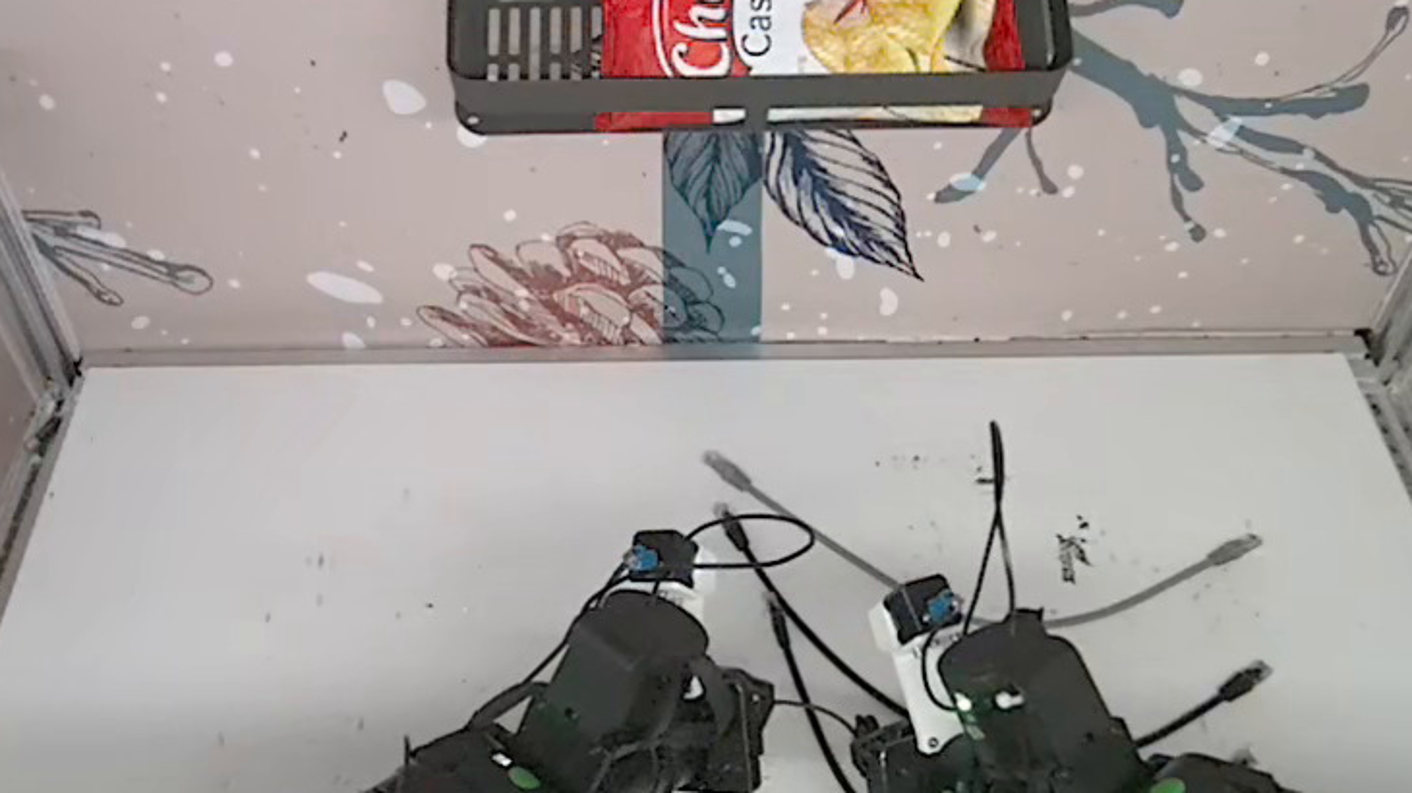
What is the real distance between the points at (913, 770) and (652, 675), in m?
0.187
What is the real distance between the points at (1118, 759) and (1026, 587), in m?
0.412
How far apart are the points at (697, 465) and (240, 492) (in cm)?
37.7
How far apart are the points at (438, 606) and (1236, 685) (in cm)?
59.0
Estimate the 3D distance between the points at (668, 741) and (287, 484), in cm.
53.6
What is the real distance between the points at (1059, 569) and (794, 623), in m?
0.219
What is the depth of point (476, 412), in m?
1.295
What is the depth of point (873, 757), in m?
0.772
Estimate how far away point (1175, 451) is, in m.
1.190
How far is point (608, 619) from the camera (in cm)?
68.0
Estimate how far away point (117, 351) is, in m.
1.293
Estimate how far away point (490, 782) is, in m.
0.644
